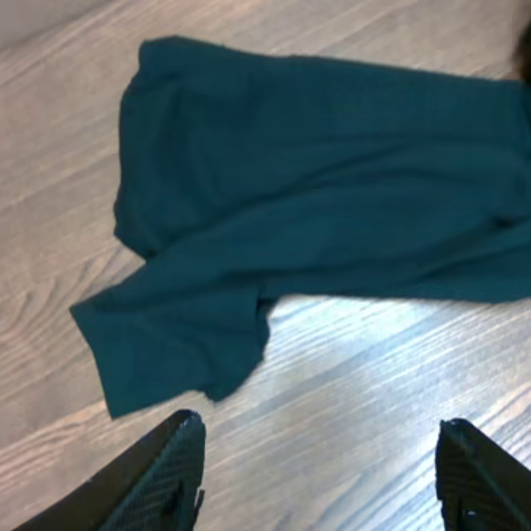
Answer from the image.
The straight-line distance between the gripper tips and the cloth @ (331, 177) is 38.0 cm.
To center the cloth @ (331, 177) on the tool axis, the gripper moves 0.6 cm right and 5.3 cm down.
